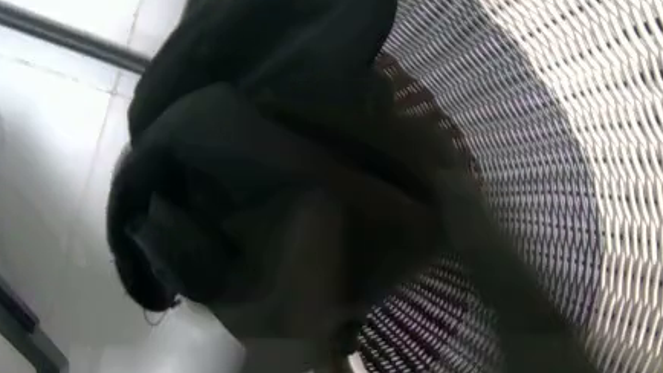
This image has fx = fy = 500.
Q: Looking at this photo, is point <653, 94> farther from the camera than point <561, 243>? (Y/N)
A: N
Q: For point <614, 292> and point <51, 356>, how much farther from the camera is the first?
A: 0.077 m more distance.
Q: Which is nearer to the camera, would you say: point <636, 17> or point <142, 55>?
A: Going with point <636, 17>.
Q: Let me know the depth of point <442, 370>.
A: Maybe 0.573 m.
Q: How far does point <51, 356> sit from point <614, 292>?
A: I'd say 0.477 m.
